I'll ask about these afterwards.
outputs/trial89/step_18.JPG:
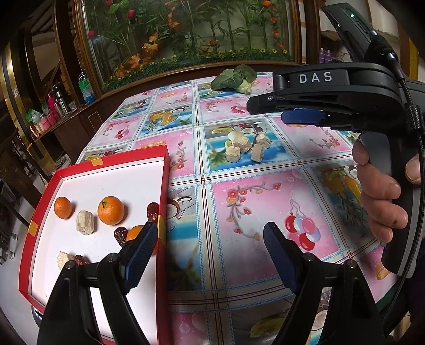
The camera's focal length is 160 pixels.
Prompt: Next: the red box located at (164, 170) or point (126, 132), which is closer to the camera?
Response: red box located at (164, 170)

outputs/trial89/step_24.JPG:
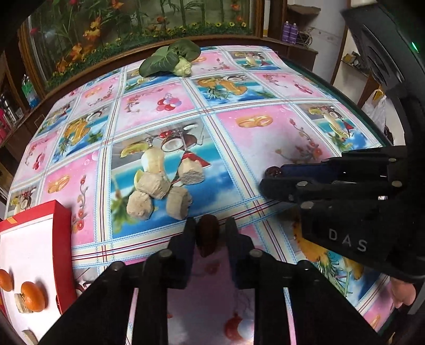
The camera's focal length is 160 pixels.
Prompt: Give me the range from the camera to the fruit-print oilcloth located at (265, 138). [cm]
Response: 17.8

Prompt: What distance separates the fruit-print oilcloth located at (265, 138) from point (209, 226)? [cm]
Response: 12.2

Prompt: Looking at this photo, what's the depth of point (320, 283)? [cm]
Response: 5.0

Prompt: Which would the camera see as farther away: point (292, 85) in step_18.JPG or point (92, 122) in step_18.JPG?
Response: point (92, 122) in step_18.JPG

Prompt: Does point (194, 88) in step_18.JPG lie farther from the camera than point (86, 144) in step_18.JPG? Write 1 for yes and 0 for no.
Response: 0

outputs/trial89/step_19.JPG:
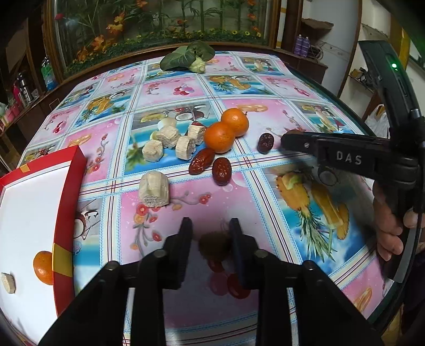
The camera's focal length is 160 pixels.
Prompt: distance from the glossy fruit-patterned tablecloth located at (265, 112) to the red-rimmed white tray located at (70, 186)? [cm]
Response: 27.4

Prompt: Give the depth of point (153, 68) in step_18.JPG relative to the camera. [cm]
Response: 100.8

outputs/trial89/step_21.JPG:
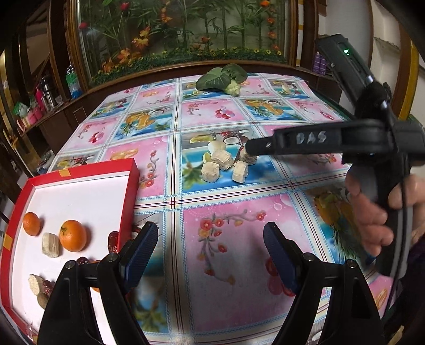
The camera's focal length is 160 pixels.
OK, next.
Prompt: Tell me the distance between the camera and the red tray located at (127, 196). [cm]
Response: 15.2

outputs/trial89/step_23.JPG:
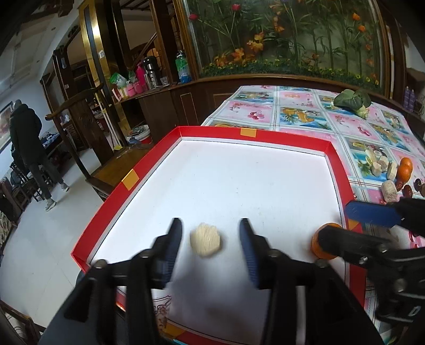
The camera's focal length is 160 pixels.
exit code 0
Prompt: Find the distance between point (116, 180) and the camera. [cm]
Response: 71.9

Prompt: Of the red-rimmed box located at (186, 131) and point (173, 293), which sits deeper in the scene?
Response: red-rimmed box located at (186, 131)

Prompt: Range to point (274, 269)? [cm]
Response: 6.1

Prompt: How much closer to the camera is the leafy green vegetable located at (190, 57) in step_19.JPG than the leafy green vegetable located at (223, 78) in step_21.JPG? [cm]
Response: 5.2

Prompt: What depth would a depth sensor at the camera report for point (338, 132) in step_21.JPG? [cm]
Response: 6.9

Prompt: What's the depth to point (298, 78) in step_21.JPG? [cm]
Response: 47.0

